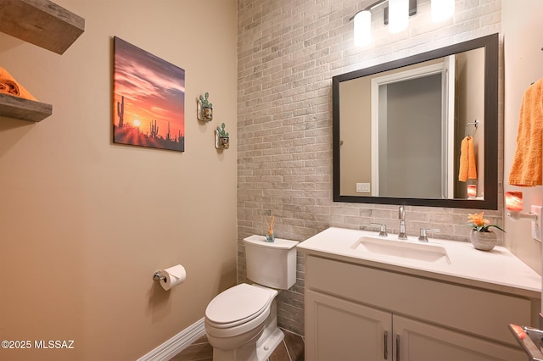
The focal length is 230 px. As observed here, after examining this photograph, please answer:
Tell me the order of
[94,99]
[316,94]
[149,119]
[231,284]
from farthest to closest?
[231,284], [316,94], [149,119], [94,99]

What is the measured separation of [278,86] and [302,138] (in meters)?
0.53

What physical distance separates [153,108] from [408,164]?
5.72 feet

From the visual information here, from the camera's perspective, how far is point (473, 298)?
34.9 inches

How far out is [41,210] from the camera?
3.62 ft

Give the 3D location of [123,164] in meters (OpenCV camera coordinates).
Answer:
(-0.91, -0.10, 1.42)

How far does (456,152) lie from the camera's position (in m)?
1.36

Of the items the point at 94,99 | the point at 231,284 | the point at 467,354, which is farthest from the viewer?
the point at 231,284

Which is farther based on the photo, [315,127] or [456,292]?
[315,127]

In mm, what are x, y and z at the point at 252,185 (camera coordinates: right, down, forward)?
(-182, 45, 2193)

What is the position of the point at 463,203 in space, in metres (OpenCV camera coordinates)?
(1.11, 0.13, 1.33)

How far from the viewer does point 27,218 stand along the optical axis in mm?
1064

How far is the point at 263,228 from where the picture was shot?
2121mm

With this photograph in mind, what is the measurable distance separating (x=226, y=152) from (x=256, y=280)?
3.80 ft

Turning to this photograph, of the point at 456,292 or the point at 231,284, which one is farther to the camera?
the point at 231,284

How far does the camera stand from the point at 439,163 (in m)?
1.41

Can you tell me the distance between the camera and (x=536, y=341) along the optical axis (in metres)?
0.53

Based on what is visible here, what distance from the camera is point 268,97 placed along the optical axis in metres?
2.07

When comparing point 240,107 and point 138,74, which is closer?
point 138,74

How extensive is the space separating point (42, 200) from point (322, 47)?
2009mm

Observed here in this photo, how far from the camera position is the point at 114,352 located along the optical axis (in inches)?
53.6

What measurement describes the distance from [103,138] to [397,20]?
1.93m

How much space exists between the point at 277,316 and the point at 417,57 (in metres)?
2.19
